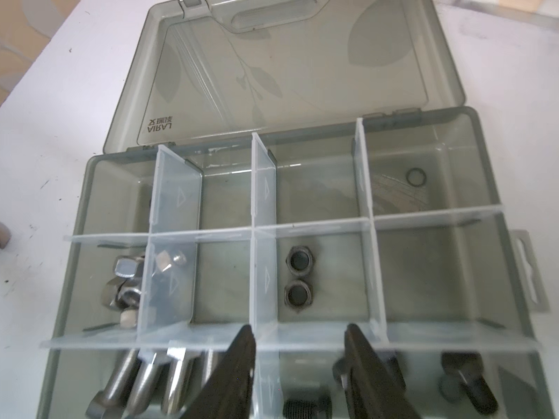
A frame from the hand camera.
(1) Where would the silver nut near [110, 300] land, top or bottom, once the image is given a quarter-turn counterclockwise?
(A) top (B) bottom
Solution: (B) bottom
(2) To close the horizontal gap between the silver nut near [110, 300] and the gripper by moving only the silver nut near [110, 300], should it be shifted left or right?
(A) right (B) left
Solution: (A) right
